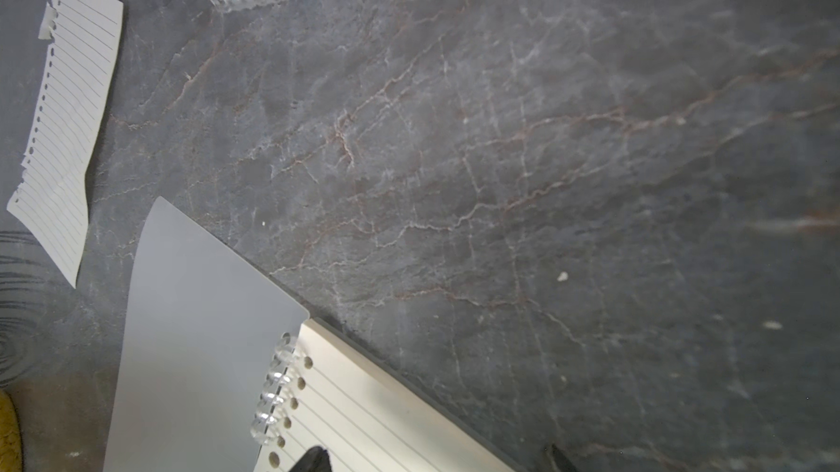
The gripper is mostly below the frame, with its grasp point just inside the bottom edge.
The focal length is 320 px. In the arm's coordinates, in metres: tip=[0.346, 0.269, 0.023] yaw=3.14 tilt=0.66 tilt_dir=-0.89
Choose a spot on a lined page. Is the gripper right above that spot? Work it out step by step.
Lined page: at (58, 185)
Where the gripper would land: (453, 442)
Gap right in the image ≈ -0.372 m
Gap up in the image ≈ 0.131 m
Image right, in the arm's axes = (cos(yaw), sin(yaw)) = (cos(3.14), sin(3.14)) = (-1.000, 0.002)
Image up, in the arm's axes = (-sin(yaw), cos(yaw)) = (-0.002, -1.000)
Move = gap right · image right + gap up · image up = -0.372 · (-1.000, 0.002) + 0.131 · (-0.002, -1.000) = (0.372, -0.132) m
Goal = tip + move = (0.346, 0.269) + (0.372, -0.132) = (0.718, 0.137) m
Distance to move = √(0.372² + (-0.132)²) = 0.395 m
Lined up (within 0.02 m)? 0.395 ≥ 0.02, so no
